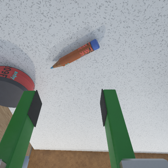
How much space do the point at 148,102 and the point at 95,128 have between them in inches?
7.10

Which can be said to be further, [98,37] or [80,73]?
[80,73]

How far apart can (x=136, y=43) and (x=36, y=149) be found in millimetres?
588

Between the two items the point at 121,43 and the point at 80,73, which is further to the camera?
the point at 80,73

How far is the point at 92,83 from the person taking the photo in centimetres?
24.7

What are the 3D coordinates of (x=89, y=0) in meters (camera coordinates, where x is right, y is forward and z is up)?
(0.006, 0.146, 0.097)

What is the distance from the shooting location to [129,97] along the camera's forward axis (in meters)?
0.281

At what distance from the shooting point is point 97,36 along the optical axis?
17.7 cm

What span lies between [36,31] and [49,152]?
1.784ft

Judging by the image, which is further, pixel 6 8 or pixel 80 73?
pixel 80 73

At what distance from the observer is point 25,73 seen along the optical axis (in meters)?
0.225

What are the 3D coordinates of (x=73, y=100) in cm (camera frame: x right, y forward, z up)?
(-2.4, 28.7, -3.8)

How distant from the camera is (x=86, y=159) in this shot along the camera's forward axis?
547mm

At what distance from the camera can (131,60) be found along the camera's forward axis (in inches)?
8.21

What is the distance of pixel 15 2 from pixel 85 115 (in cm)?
27.7

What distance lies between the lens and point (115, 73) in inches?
8.95

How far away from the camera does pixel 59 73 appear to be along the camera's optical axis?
22.6 centimetres

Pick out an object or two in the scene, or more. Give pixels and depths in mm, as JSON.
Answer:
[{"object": "can", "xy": [5, 85], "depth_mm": 196}, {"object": "marker", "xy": [77, 53], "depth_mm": 182}]
